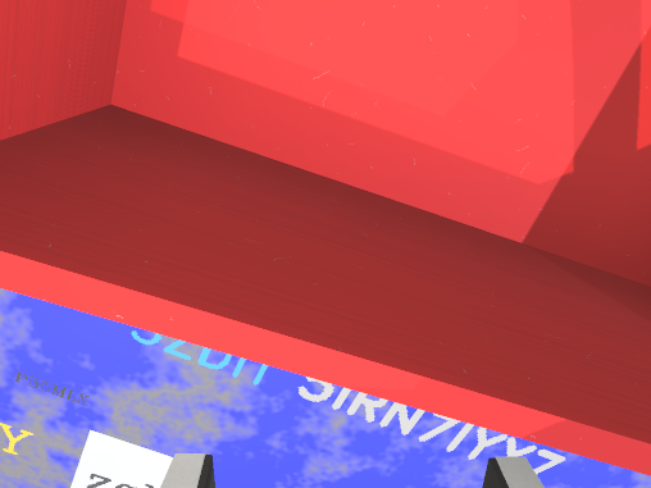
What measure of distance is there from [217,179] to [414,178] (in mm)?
63

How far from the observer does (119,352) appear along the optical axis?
17.1cm

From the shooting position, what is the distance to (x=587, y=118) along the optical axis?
132mm

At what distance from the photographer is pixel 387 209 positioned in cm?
13.1

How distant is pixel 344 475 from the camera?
0.20m

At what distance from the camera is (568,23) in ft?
0.40

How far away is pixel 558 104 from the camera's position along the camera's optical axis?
0.428 ft

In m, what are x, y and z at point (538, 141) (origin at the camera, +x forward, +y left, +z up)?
(0.135, -0.062, 0.030)

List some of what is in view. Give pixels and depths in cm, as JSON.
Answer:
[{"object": "bin", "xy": [349, 138], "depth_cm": 13.4}]

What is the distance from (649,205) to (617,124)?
0.03m

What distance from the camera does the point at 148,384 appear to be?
0.18 metres

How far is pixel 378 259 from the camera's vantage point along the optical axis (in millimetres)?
97

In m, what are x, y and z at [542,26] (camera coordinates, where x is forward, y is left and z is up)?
(0.122, -0.058, 0.058)
